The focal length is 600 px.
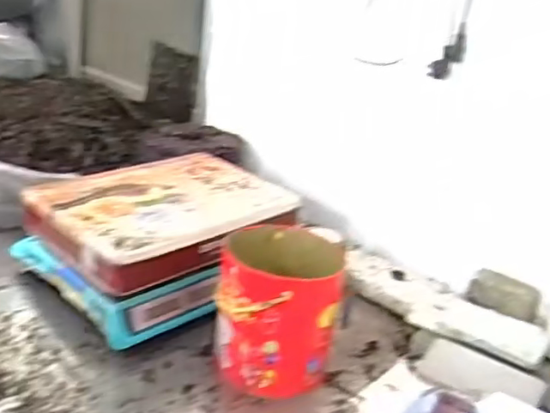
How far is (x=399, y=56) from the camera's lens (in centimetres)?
102.8

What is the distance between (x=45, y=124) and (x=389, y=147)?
697 mm

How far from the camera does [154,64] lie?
1.544m

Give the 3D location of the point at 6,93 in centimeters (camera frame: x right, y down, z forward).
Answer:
(-57.4, -24.2, 129.3)

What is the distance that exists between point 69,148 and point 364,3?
0.647 m

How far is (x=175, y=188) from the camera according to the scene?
101.9 centimetres

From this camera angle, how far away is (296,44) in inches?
47.20

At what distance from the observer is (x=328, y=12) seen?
1.130 meters

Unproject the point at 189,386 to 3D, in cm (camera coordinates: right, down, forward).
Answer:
(-11.6, 24.4, 82.1)

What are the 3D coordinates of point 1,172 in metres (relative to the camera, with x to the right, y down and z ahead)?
(-0.493, -0.062, 1.091)

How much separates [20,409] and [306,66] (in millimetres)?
791

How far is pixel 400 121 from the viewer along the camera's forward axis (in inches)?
42.56

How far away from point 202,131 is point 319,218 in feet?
0.999

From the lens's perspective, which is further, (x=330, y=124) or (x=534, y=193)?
(x=330, y=124)

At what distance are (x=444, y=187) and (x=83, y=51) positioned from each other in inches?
46.24

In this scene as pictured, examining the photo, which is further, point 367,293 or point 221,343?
point 367,293

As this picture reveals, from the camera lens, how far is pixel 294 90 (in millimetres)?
1239

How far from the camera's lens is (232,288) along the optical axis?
2.571 feet

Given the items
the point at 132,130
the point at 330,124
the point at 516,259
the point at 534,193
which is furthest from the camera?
the point at 132,130

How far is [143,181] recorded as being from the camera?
3.358ft

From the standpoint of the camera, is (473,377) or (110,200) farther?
(110,200)

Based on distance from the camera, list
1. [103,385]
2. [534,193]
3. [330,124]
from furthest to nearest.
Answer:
[330,124], [534,193], [103,385]

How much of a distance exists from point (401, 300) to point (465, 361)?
7.94 inches
